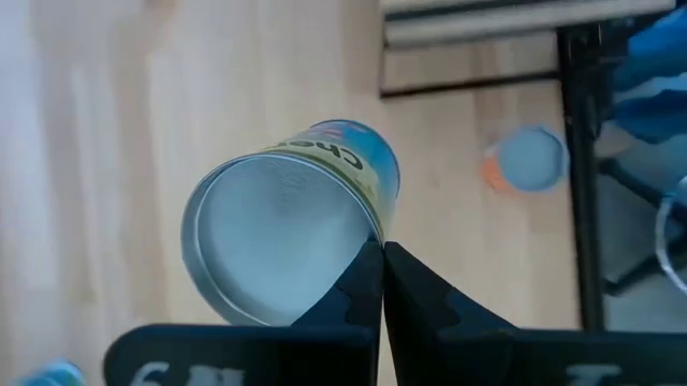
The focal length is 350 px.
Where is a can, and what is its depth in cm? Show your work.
Pixel: (526, 161)
Edges: (524, 128), (524, 191)
Apparent span = 191 - 128 = 63 px
Real span ≈ 6.1 cm
Depth = focal length * real span / apparent span = 350 * 6.1 / 63 = 33.9 cm
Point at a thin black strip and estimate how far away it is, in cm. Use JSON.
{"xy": [490, 82], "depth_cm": 38.6}
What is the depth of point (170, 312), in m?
0.41
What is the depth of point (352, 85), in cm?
39.7
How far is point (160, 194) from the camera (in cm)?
41.2
